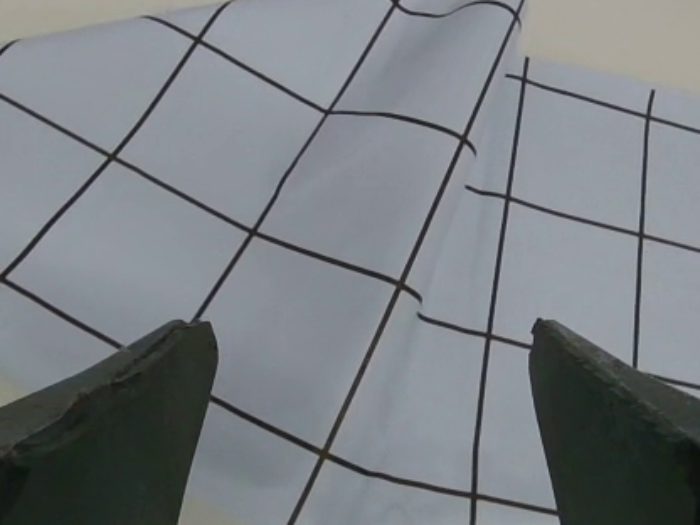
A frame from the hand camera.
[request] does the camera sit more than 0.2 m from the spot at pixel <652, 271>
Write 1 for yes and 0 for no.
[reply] 1
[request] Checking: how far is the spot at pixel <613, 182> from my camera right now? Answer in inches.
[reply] about 15.4 in
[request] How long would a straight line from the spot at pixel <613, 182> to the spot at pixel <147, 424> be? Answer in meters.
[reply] about 0.347 m
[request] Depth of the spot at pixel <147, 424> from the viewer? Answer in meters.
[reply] about 0.112 m
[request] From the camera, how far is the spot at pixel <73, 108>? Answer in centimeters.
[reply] about 35.2 cm
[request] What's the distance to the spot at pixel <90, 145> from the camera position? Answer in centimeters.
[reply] about 34.6 cm
